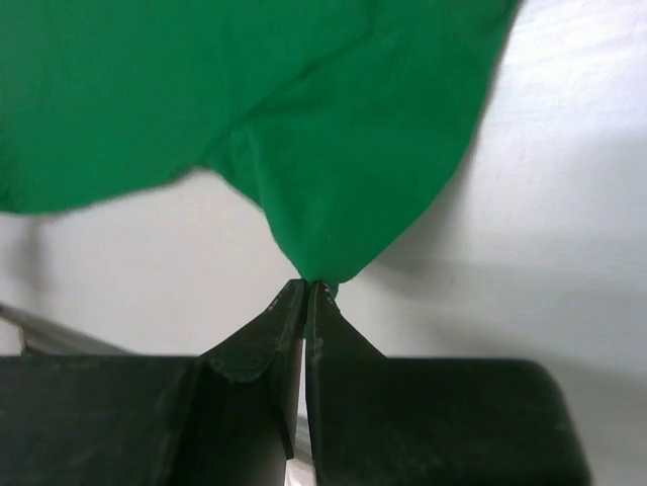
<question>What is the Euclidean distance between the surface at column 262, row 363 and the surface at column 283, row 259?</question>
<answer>Roughly 0.18 metres.</answer>
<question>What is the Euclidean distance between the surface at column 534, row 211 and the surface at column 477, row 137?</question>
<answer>Roughly 0.04 metres.</answer>
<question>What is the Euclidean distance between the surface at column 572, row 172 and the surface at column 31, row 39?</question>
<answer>Roughly 0.49 metres.</answer>
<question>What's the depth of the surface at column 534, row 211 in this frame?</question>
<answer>Roughly 0.17 metres.</answer>
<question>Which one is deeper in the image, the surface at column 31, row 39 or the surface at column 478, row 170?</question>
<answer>The surface at column 31, row 39.</answer>
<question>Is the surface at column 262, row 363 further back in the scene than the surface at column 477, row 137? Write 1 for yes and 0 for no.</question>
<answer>0</answer>
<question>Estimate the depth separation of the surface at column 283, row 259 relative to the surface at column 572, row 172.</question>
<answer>Roughly 0.10 metres.</answer>
